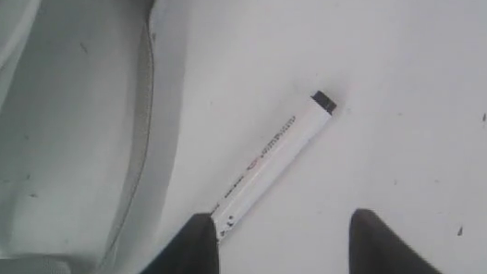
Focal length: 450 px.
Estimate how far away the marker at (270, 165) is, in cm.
21.0
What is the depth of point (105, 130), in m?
0.220
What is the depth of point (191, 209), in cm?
22.5
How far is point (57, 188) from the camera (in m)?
0.224
